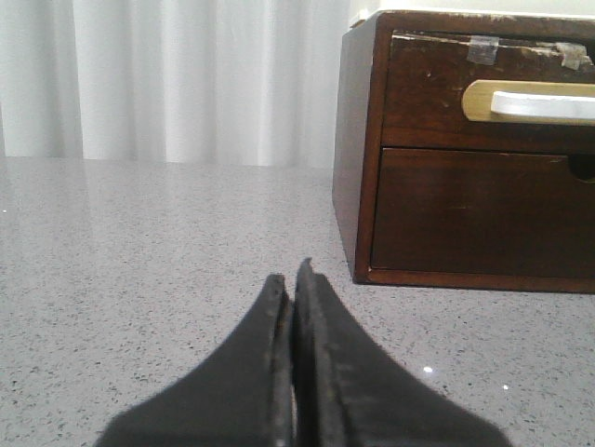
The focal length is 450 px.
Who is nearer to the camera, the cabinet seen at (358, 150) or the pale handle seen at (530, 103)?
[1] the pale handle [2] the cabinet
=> [1]
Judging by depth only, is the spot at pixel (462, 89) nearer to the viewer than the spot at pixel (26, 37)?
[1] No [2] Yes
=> [2]
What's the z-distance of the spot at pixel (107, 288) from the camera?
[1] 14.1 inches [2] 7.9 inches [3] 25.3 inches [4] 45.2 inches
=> [1]
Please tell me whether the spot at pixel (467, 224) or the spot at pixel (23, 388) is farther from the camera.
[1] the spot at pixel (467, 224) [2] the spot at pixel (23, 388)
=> [1]
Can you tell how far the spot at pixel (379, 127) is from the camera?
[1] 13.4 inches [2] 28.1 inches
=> [1]
